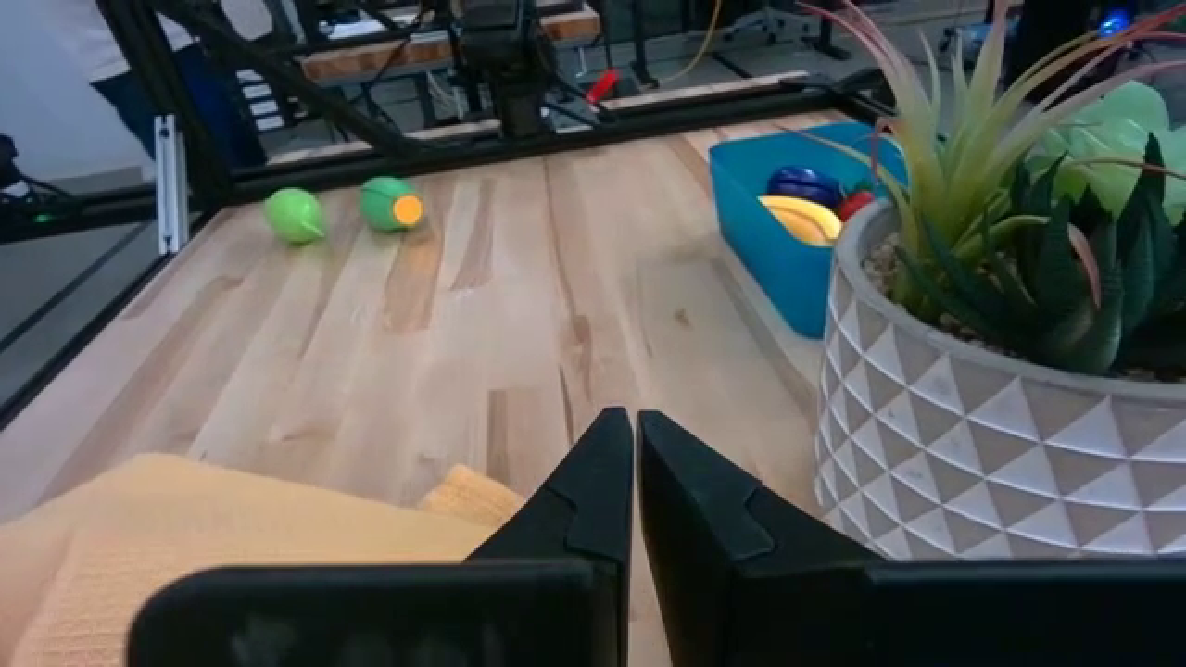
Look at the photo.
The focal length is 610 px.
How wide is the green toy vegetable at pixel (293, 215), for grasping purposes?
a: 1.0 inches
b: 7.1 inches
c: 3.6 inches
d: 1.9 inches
d
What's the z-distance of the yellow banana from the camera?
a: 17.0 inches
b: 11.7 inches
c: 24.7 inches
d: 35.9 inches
a
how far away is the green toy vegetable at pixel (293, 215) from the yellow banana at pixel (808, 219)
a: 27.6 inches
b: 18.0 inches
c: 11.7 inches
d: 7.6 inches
b
